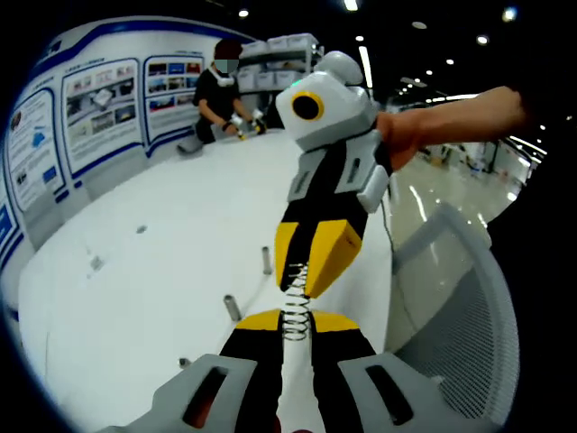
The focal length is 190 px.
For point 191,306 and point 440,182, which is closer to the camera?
point 191,306

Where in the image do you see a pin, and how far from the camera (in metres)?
(266, 259), 0.302 metres

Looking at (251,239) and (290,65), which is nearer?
(251,239)

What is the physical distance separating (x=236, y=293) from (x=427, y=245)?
356 mm

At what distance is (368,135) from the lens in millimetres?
134

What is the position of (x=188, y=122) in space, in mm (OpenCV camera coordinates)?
(-1371, -1319, 2044)

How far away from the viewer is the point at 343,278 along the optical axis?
0.320 metres

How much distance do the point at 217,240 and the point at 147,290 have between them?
0.621ft

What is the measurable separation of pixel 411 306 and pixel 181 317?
389 mm

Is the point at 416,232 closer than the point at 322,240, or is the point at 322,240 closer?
the point at 322,240

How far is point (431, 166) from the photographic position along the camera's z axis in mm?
3806

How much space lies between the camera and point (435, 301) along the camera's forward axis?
0.229 meters

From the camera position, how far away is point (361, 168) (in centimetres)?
12.3

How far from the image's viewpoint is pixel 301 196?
0.151 m

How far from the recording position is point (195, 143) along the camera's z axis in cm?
96.8

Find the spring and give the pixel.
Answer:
(296, 301)

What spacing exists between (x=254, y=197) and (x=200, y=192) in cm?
19.7

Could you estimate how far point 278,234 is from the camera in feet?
0.465

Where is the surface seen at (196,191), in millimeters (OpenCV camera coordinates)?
(-322, -99, 584)
